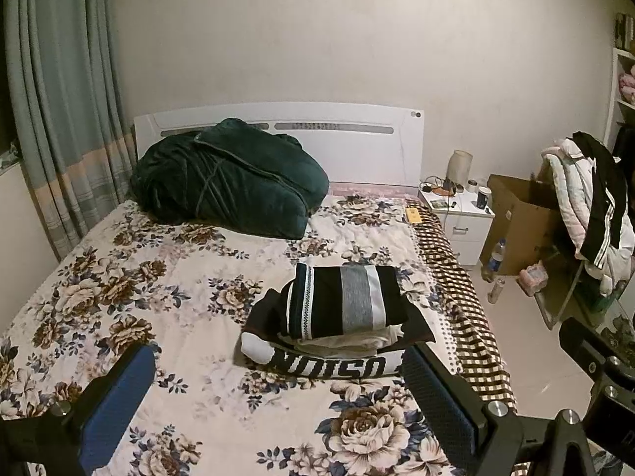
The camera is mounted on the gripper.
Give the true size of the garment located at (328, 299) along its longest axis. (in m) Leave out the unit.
0.318
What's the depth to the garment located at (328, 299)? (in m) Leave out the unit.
0.764
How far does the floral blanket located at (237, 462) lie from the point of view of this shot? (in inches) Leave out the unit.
23.2
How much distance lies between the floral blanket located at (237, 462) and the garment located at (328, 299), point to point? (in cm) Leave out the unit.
46.2
